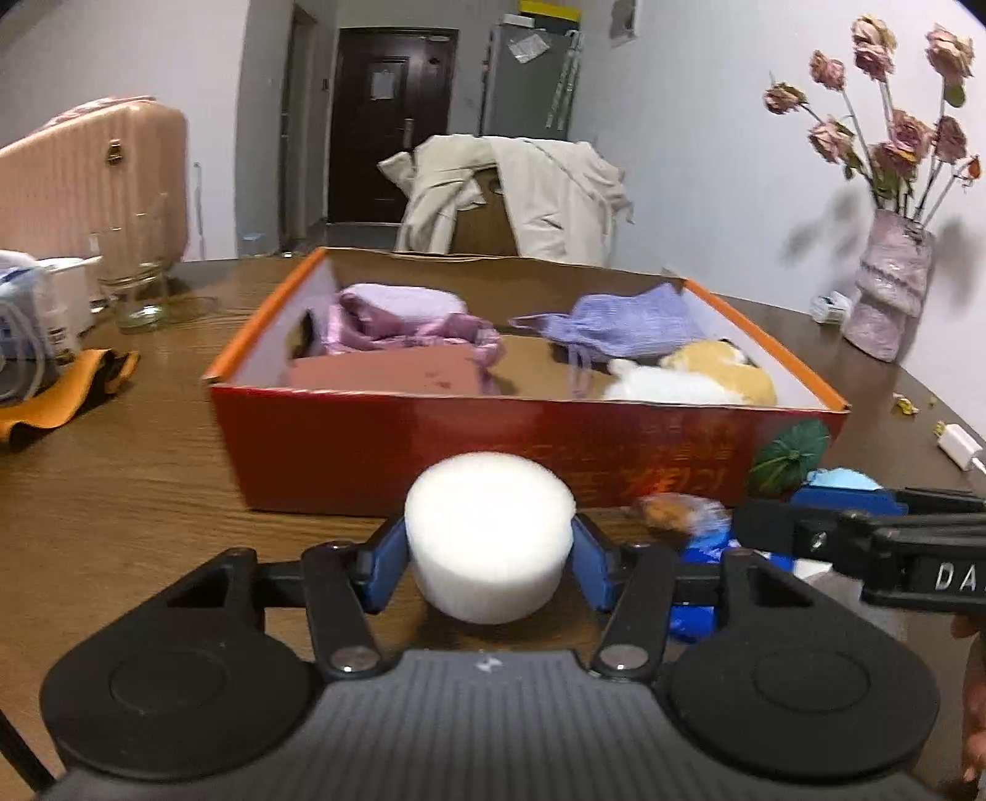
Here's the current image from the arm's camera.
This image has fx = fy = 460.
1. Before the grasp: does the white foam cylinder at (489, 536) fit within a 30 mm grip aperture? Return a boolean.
false
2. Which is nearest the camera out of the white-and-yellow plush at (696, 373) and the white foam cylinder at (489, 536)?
In the comparison between the white-and-yellow plush at (696, 373) and the white foam cylinder at (489, 536), the closer to the camera is the white foam cylinder.
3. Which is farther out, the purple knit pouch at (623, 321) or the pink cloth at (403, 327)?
Of the purple knit pouch at (623, 321) and the pink cloth at (403, 327), the one sitting further away is the purple knit pouch.
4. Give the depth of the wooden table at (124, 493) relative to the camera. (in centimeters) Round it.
The wooden table at (124, 493) sits 19 cm from the camera.
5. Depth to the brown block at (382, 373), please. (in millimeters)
From where the picture was taken, the brown block at (382, 373) is about 226 mm away.
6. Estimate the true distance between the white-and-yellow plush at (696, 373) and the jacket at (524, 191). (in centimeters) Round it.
Between the white-and-yellow plush at (696, 373) and the jacket at (524, 191), the distance is 91 cm.
